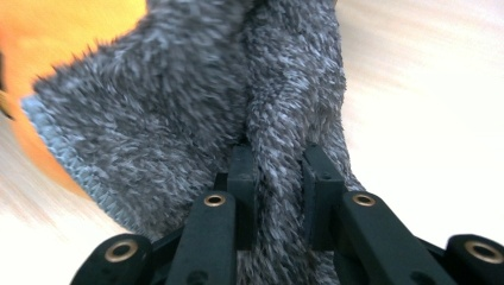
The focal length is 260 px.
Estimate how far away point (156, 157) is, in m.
0.09
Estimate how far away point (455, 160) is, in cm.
18.1
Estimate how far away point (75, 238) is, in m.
0.16
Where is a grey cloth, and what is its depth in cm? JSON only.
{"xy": [276, 147], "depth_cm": 8.3}
